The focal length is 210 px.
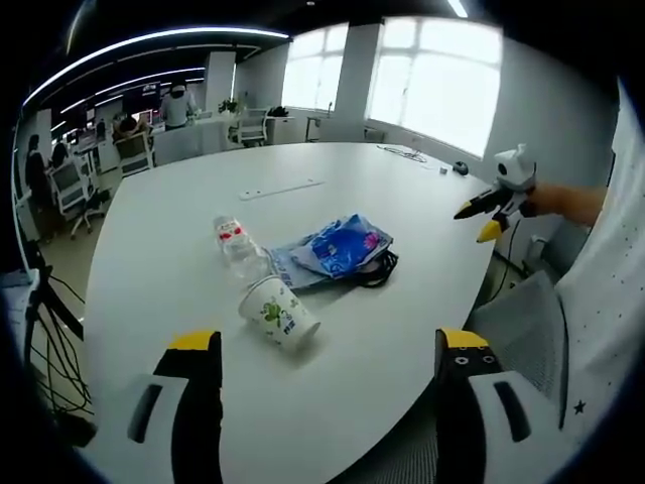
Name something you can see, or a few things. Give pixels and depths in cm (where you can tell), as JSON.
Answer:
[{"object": "clear plastic bottle", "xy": [240, 249]}, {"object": "blue bag", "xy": [341, 247], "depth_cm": 36.0}, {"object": "paper cup", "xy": [280, 315], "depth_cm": 22.2}]

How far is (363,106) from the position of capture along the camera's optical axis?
261.7cm

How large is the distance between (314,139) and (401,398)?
3533mm

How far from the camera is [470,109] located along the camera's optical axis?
5.405 ft

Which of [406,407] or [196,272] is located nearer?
[406,407]

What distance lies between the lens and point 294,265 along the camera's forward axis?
1.142 ft

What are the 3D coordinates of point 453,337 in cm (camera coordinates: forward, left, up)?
(8.8, -6.4, -5.0)

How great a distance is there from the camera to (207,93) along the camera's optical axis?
152.55 inches

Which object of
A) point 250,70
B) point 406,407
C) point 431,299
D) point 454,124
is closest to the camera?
point 406,407

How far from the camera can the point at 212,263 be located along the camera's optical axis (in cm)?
33.7

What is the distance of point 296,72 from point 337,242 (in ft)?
15.17

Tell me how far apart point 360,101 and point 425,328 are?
3208mm

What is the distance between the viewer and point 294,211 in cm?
52.1

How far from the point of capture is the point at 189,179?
62.1cm

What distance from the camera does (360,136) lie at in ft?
6.01

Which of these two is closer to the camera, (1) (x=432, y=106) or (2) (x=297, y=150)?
(2) (x=297, y=150)

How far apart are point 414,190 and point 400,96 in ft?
7.50

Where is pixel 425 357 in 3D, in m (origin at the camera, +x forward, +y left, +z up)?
(0.247, -0.140, -0.167)
